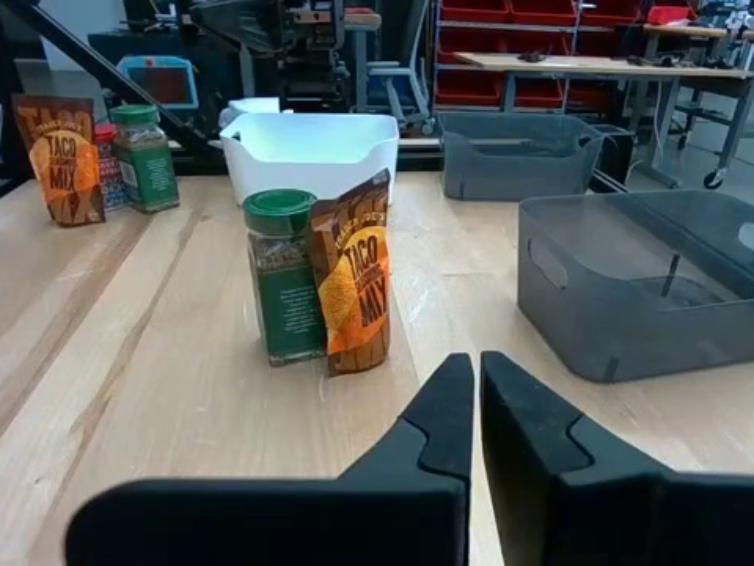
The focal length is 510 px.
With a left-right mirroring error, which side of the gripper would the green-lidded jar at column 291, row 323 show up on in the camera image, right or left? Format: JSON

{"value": "right"}

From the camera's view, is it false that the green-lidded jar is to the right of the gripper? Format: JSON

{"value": "yes"}

